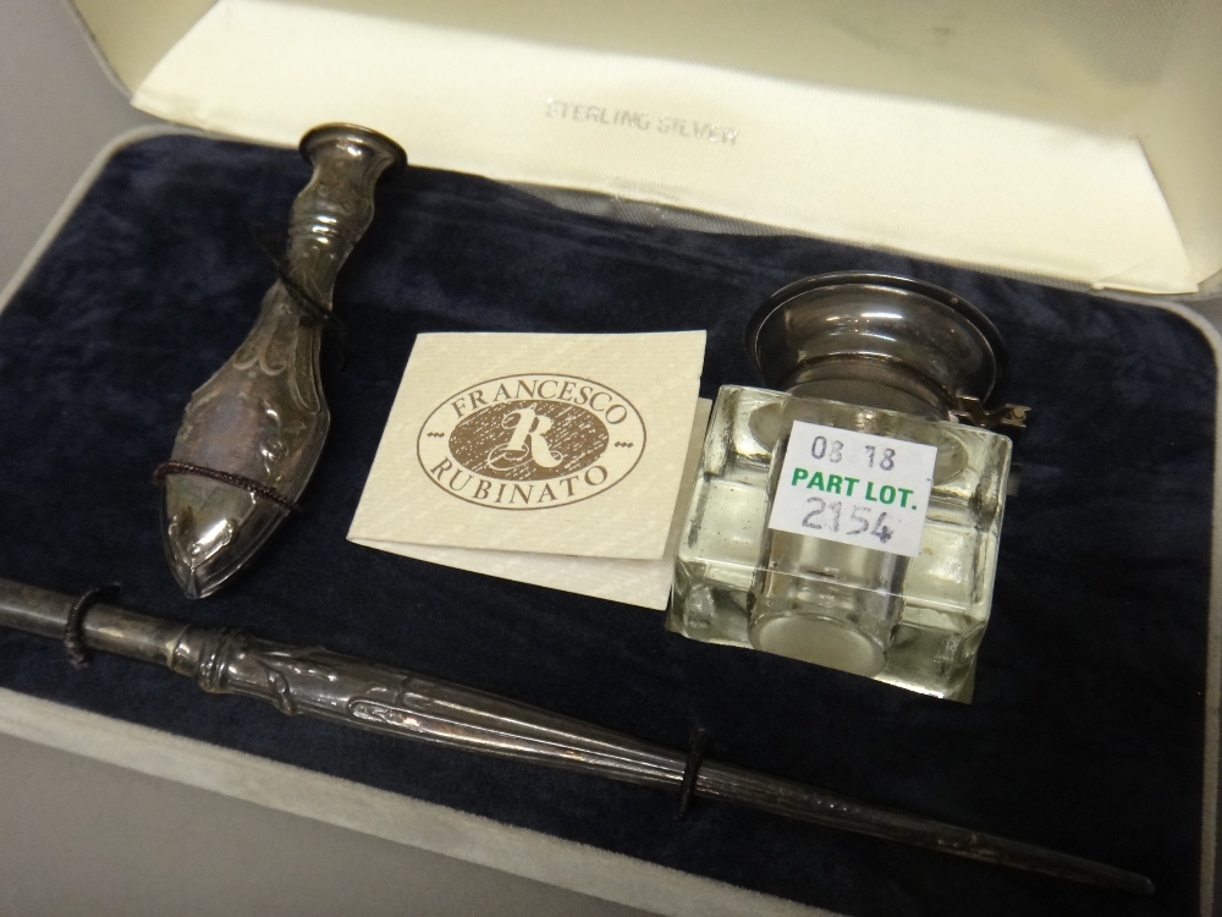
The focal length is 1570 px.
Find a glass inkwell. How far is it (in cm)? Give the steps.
Position in the image: (854, 486)
Edges: (821, 662), (895, 276)
Span in the image = √((895 − 821)² + (662 − 276)²) = 393 px
Physical span ≈ 5.4 cm
Distance from the camera = focal length × physical span / span in the image = 1570 × 5.4 / 393 = 21.6 cm
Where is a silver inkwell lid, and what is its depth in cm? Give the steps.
Position in the image: (884, 347)
Edges: (752, 318), (1025, 408)
Span in the image = √((1025 − 752)² + (408 − 318)²) = 287 px
Physical span ≈ 4.0 cm
Distance from the camera = focal length × physical span / span in the image = 1570 × 4.0 / 287 = 21.9 cm
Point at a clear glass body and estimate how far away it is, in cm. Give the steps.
Position in the image: (834, 575)
Edges: (687, 514), (990, 589)
Span in the image = √((990 − 687)² + (589 − 514)²) = 312 px
Physical span ≈ 4.3 cm
Distance from the camera = focal length × physical span / span in the image = 1570 × 4.3 / 312 = 21.6 cm
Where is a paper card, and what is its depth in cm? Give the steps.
Position in the image: (582, 570)
Edges: (350, 536), (680, 531)
Span in the image = √((680 − 350)² + (536 − 531)²) = 330 px
Physical span ≈ 4.9 cm
Distance from the camera = focal length × physical span / span in the image = 1570 × 4.9 / 330 = 23.3 cm
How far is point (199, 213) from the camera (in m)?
0.284
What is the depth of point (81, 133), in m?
0.302
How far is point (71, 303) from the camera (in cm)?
27.4
